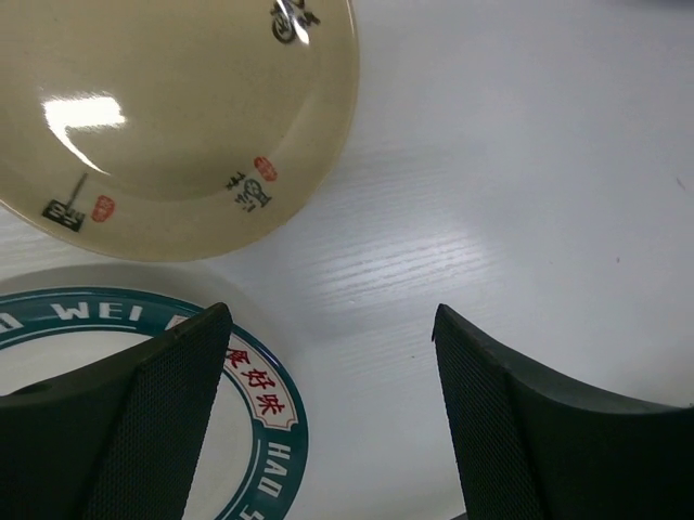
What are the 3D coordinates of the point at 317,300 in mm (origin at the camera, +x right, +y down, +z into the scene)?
(-16, 19, 225)

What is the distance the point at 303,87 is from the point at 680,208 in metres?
0.303

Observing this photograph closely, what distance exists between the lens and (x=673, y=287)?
348mm

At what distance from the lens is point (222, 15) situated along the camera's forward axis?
16.4 cm

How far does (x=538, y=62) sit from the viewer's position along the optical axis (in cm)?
22.8

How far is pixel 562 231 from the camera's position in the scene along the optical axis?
0.277 m

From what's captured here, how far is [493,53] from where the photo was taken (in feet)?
0.710

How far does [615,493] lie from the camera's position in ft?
0.177

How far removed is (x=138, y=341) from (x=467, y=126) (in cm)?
19.4

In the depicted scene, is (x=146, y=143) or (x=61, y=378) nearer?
(x=61, y=378)

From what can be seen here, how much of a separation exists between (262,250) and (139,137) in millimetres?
71

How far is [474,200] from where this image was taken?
9.53 inches

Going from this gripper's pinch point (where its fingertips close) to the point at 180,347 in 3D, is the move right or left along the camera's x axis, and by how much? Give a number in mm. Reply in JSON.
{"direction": "left", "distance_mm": 35}

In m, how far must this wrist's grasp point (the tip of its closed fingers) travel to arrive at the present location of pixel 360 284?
0.084

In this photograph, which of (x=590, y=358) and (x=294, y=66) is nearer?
(x=294, y=66)

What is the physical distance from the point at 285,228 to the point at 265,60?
0.074m

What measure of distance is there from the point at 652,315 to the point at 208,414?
369 mm

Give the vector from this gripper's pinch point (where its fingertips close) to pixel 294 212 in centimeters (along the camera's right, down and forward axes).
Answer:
(-1.7, -3.9, 4.0)

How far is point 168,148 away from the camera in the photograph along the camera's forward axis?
17.2 centimetres

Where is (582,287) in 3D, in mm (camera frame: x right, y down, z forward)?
(169, 17, 303)

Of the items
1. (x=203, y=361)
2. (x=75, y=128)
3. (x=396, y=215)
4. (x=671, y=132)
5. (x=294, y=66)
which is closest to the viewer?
(x=203, y=361)

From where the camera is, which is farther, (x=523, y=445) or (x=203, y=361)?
(x=203, y=361)

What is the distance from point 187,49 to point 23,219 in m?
0.087

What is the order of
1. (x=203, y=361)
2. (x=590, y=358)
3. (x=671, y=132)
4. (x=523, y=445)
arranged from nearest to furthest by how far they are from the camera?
(x=523, y=445) → (x=203, y=361) → (x=671, y=132) → (x=590, y=358)

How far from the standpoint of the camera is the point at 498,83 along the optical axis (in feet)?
0.732

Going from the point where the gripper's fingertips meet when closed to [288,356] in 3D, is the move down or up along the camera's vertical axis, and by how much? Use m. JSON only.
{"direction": "down", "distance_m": 0.034}

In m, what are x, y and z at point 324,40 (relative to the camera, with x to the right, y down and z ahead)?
(-0.009, -0.093, 0.176)
